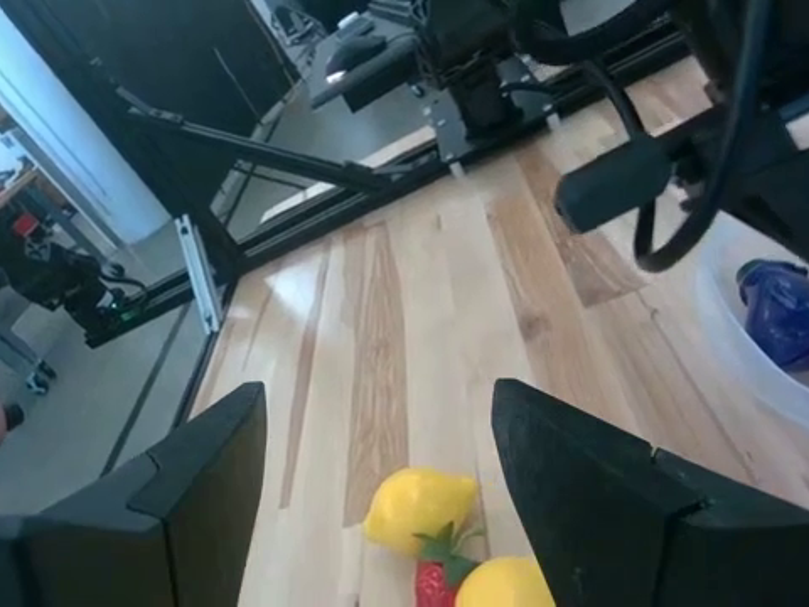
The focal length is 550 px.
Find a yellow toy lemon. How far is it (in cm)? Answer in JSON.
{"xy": [422, 499], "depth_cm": 27.8}
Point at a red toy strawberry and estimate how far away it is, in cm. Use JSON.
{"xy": [445, 567], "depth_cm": 25.4}
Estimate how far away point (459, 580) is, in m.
0.250
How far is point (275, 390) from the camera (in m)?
0.489
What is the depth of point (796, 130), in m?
0.376
